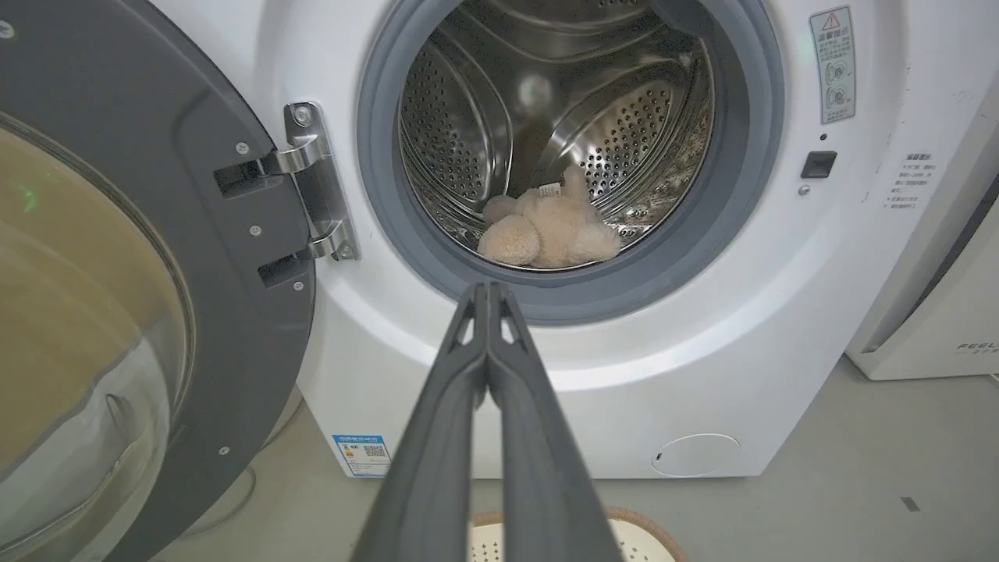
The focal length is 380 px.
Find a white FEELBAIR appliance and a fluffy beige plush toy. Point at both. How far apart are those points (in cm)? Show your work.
White FEELBAIR appliance: at (691, 332), depth ≈ 40.9 cm
Fluffy beige plush toy: at (546, 232), depth ≈ 50.2 cm
Offset across the image ≈ 18.5 cm
Depth offset = 50.2 − 40.9 = 9.3 cm
Total distance = √(offset across the image² + depth offset²) = √(18.5² + 9.3²) = 20.7 cm
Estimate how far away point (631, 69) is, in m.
0.612
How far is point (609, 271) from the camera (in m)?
0.442
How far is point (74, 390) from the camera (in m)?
0.168
